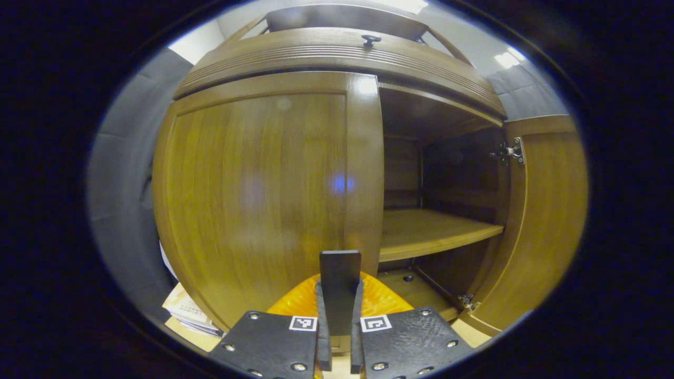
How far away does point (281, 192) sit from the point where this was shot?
14.2 cm
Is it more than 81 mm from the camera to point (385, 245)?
Yes
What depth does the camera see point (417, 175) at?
54.6 cm
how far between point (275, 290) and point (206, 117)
23.2 cm
